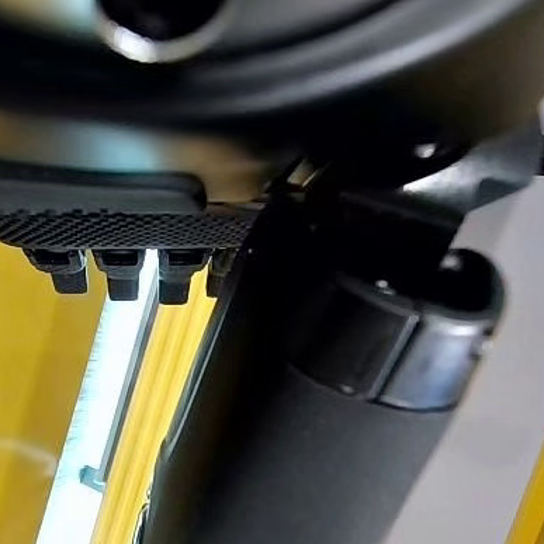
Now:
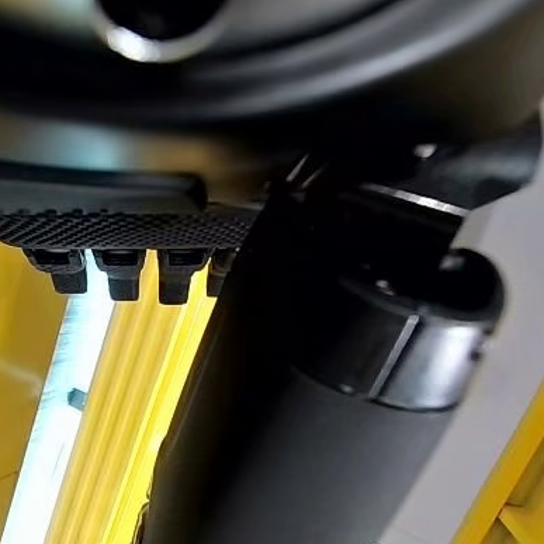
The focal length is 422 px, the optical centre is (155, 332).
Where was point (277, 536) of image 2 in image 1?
on the gripper
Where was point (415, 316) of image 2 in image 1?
on the gripper
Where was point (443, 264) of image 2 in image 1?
on the gripper
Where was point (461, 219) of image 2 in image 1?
on the gripper
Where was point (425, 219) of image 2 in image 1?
on the gripper
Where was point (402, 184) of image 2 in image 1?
on the gripper
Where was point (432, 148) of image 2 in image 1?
on the gripper
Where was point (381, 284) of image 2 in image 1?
on the gripper
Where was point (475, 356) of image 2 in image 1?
on the gripper
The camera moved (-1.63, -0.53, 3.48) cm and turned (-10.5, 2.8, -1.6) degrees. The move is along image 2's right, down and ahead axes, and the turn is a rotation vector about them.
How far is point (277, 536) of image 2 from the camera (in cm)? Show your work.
Same point in image 1: it moves with the camera, so can't triangulate
Depth: about 6.2 cm
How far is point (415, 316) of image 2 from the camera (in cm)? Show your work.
Same point in image 1: it moves with the camera, so can't triangulate
Depth: about 4.6 cm
